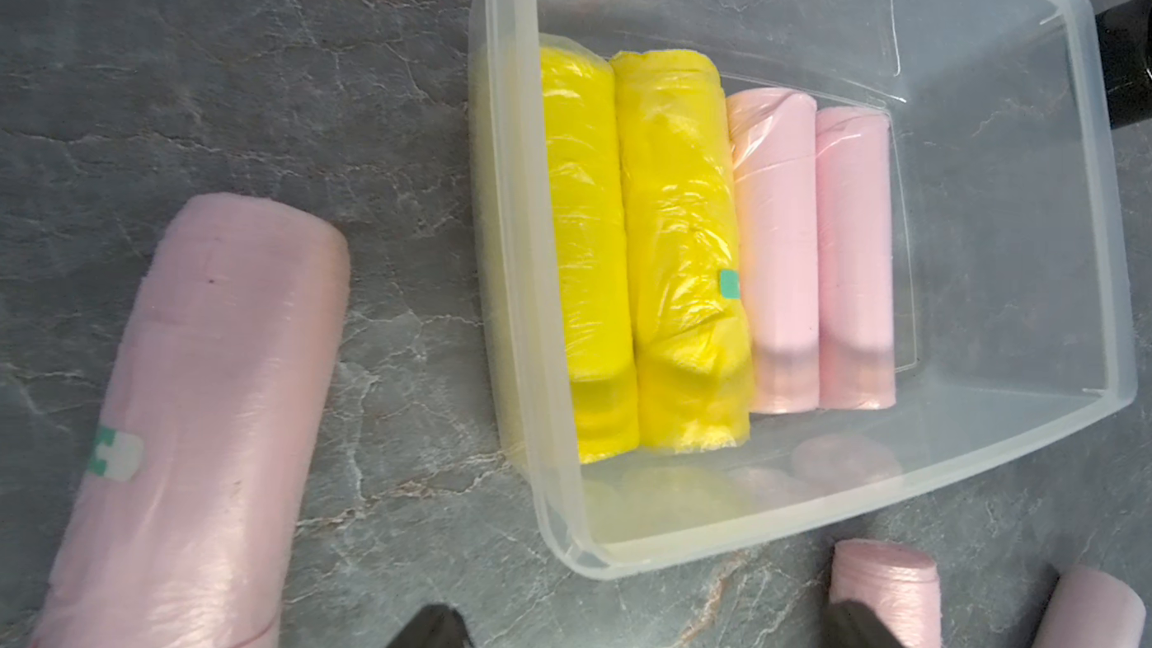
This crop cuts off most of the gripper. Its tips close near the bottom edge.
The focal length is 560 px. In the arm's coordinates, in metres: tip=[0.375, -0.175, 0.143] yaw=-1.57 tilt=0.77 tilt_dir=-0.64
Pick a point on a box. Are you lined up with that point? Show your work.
Box: pixel (1104, 344)
Where the gripper would land if lowered vertically: (457, 504)
Gap right in the image: about 0.294 m
Gap up in the image: about 0.059 m
Image right, in the arm's axes = (cos(yaw), sin(yaw)) = (cos(-1.57), sin(-1.57)) = (0.001, -1.000)
Image up, in the arm's axes = (-sin(yaw), cos(yaw)) = (1.000, 0.001)
Move = gap right * image right + gap up * image up = 0.294 * (0.001, -1.000) + 0.059 * (1.000, 0.001) = (0.059, -0.294) m
New position = tip + move = (0.375, -0.175) + (0.059, -0.294) = (0.434, -0.469) m
Distance to move = sqrt(0.059^2 + (-0.294)^2) = 0.300 m
Lined up (within 0.02 m)? 0.300 >= 0.02, so no
